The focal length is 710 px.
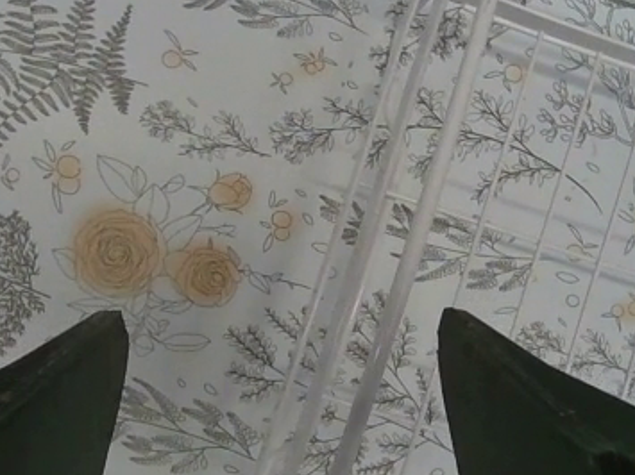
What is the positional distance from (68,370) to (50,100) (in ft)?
0.749

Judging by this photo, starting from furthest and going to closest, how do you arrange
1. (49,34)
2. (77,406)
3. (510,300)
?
(510,300), (49,34), (77,406)

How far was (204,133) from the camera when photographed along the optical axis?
315mm

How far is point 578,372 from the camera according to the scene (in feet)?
1.103

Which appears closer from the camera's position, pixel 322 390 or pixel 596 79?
pixel 322 390

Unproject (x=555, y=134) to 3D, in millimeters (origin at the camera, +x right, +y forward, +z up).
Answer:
(113, 338, 49)

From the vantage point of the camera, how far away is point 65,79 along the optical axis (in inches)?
12.11

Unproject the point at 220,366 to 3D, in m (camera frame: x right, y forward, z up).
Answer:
(-0.043, 0.314, -0.058)

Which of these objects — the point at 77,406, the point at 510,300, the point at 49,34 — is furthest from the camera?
the point at 510,300

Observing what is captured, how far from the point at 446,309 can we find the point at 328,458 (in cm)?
18.4

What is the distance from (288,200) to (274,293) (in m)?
0.043

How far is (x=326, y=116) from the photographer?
323 mm

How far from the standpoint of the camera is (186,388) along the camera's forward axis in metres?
0.311

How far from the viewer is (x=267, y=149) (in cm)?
31.9

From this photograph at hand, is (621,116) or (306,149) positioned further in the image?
(621,116)

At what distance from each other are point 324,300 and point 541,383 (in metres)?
0.220

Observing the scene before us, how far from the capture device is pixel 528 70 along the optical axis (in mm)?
333

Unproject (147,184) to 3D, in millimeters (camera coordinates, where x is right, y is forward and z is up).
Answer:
(-76, 311, 24)

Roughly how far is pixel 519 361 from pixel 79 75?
257 millimetres

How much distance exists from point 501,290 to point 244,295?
0.120 m

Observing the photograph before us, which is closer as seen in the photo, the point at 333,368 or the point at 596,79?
the point at 333,368

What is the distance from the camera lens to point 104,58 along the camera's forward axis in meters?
0.310

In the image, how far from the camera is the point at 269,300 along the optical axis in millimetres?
317
